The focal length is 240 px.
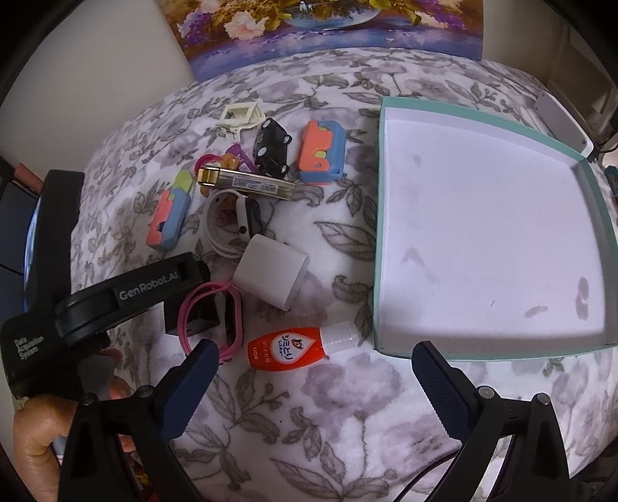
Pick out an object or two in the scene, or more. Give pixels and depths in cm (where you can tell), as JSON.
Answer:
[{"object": "flower painting", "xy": [329, 27]}, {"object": "black toy car", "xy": [273, 149], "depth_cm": 19.4}, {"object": "red bottle", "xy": [290, 350], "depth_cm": 14.7}, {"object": "teal tray", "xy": [499, 228], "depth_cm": 15.1}, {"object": "cream clip", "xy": [242, 116], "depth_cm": 23.2}, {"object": "gold bar", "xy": [244, 182], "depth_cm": 17.2}]

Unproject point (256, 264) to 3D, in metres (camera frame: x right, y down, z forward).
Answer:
(-0.039, -0.005, 0.157)

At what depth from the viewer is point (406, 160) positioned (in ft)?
0.612

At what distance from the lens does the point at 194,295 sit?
0.160 meters

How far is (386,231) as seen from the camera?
0.172m

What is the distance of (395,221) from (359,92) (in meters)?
0.193

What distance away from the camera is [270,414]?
15.3 centimetres

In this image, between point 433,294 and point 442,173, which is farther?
point 442,173

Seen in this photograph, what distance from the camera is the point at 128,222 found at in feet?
0.842

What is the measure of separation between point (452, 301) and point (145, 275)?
0.630ft

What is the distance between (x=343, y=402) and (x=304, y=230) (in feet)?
0.441

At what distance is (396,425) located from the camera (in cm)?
13.4

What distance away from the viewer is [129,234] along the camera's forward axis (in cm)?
24.8

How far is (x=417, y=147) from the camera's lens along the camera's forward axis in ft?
0.618

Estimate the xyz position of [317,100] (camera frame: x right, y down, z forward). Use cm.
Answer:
(0.5, -21.3, 23.9)

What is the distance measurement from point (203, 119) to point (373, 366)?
36.6 centimetres

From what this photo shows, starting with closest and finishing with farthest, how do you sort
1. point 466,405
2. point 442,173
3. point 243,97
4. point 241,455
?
point 466,405
point 241,455
point 442,173
point 243,97

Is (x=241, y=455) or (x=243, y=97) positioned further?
(x=243, y=97)
